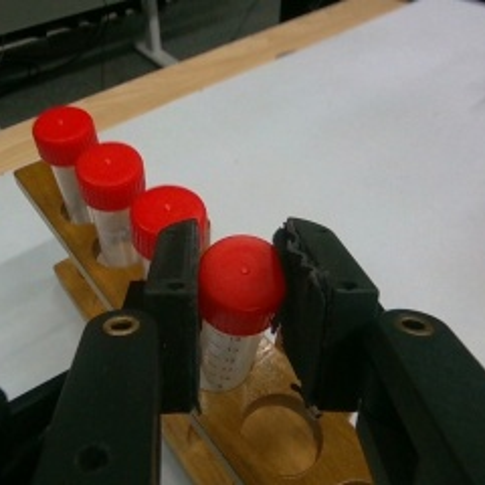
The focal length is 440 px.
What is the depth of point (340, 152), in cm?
34.8
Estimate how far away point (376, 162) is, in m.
0.337
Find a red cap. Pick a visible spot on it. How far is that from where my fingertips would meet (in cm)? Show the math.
Where the fingertips would meet: pixel (240, 268), depth ≈ 11.2 cm
Red cap: pixel (243, 287), depth ≈ 8.6 cm
Ahead = object depth - fingertip depth = 8.6 - 11.2 = -2.6 cm
Right of the fingertips ≈ -0.2 cm
Down from the fingertips ≈ 0.2 cm
Straight-line distance = sqrt(ahead^2 + right^2 + down^2) = sqrt((-2.6)^2 + (-0.2)^2 + 0.2^2) = 2.6 cm
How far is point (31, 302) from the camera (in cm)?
25.7
